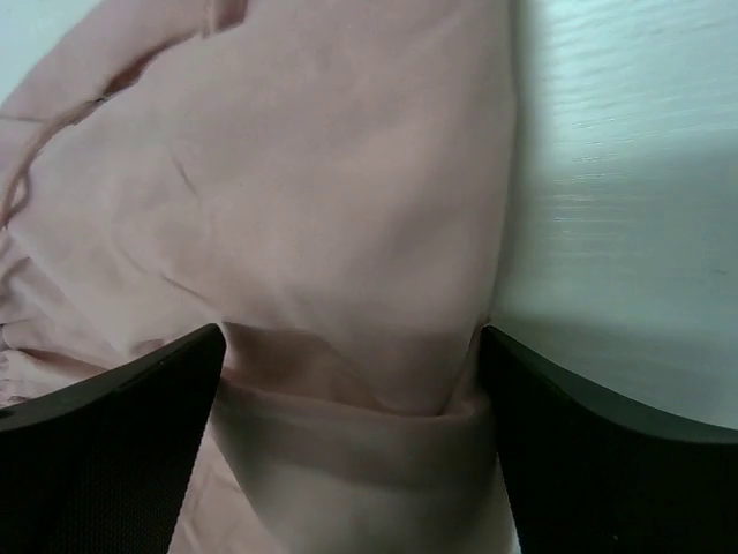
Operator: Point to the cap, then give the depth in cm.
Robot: not visible
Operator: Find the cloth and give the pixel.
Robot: (290, 196)
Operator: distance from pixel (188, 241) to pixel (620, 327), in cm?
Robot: approx. 15.1 centimetres
